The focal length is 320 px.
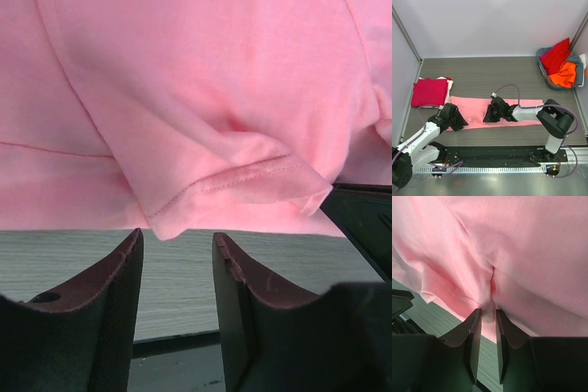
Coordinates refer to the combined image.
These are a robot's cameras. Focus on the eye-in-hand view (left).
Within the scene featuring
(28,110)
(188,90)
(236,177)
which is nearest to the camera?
(28,110)

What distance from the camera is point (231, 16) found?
0.128 metres

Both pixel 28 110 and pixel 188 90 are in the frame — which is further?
pixel 188 90

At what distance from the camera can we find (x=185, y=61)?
0.419 ft

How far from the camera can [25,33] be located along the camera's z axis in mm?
101

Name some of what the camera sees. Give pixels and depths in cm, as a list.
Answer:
- pink sleeve hem (235, 183): 16.2 cm

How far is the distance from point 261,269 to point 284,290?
19 mm

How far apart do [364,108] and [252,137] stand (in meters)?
0.085

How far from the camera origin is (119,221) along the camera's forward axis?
0.153 metres

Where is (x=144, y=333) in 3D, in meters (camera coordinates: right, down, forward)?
(-0.036, 0.097, 0.224)

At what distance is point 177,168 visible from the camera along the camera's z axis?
0.492 ft

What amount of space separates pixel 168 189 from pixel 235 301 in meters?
0.077

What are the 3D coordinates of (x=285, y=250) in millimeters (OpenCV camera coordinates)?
(71, 44, 256)

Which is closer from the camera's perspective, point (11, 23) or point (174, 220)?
point (11, 23)

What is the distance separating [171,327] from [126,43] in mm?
196

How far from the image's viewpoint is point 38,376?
0.046 m

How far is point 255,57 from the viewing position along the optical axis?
0.472 feet

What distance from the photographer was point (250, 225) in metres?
0.202
